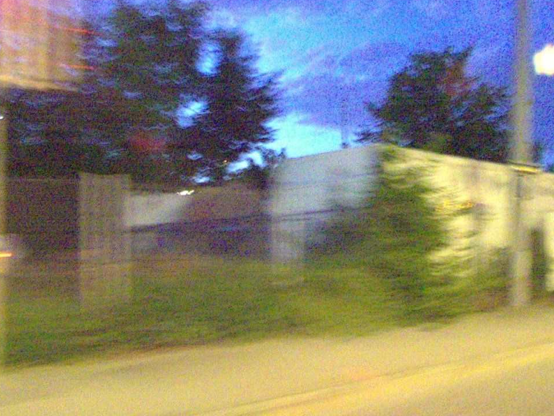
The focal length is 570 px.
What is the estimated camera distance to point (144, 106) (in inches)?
550

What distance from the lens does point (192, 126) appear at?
19.0 meters

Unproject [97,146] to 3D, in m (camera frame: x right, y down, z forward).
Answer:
(-4.53, -1.48, 14.07)

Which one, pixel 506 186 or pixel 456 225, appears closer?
pixel 456 225

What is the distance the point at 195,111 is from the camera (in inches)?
850

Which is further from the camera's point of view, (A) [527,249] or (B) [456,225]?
(A) [527,249]

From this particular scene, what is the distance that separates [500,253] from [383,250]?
359cm

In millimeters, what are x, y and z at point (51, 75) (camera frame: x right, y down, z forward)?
(-1719, -967, 4254)

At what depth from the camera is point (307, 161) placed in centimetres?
1085

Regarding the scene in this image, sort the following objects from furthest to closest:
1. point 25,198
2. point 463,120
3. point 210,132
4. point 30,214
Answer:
point 463,120
point 210,132
point 30,214
point 25,198

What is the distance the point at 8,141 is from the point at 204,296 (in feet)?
38.1

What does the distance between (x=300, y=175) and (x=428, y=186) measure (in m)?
2.78

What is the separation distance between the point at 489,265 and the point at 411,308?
299cm

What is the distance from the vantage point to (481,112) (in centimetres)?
2866

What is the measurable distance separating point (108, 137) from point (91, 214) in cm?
294

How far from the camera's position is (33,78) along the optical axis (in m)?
4.01

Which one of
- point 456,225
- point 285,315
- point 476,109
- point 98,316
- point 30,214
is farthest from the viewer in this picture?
point 476,109

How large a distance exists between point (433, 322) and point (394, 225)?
1668 mm

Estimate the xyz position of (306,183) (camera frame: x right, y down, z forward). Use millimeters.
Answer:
(535, -428, 10762)

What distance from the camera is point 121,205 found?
17.1 m

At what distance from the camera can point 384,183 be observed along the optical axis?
30.8 ft

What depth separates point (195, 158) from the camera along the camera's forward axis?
21.3 metres
